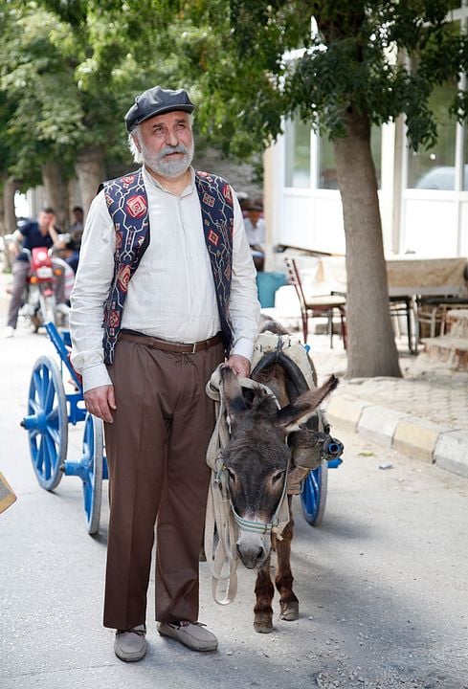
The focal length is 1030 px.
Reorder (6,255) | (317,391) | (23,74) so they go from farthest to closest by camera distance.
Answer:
(6,255) > (23,74) > (317,391)

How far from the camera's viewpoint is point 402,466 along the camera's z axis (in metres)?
7.59

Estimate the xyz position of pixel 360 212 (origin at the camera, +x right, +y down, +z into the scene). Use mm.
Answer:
(1211, -1261, 9852)

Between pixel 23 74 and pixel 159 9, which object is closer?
pixel 159 9

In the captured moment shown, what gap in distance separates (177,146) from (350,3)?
17.2 ft

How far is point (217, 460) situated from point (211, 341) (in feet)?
1.76

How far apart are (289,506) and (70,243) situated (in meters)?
14.8

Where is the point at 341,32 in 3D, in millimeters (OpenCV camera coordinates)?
(960, -2798, 9203)

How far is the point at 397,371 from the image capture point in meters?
10.2

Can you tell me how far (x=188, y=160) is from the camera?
4219 millimetres

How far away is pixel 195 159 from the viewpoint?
25.6 metres

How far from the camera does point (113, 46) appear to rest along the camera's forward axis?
552 inches

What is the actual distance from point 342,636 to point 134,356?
156cm

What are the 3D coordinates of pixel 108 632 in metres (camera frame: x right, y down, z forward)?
(-0.57, 1.30, 4.64)

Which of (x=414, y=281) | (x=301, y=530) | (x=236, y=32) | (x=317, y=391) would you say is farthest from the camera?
(x=414, y=281)

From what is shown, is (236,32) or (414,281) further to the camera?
(414,281)

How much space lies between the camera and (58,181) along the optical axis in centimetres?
2694

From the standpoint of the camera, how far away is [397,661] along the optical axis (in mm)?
4297

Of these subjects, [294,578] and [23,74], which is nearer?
[294,578]

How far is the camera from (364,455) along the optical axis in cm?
795

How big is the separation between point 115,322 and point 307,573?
196 centimetres

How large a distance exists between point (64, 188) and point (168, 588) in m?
26.4

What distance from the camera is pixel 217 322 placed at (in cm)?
443
